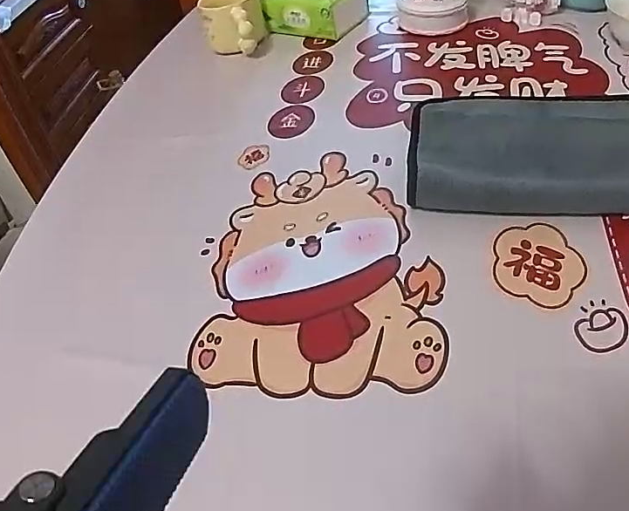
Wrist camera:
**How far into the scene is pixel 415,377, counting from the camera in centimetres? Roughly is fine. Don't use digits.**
thirty-nine centimetres

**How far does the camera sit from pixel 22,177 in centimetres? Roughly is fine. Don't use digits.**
one hundred forty-four centimetres

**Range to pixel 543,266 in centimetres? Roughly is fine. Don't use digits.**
forty-two centimetres

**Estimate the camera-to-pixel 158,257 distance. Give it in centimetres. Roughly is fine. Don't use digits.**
fifty-two centimetres

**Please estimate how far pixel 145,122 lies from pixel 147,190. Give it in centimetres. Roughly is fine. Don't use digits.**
fifteen centimetres

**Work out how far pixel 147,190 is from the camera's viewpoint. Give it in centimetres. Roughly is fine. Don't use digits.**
fifty-nine centimetres

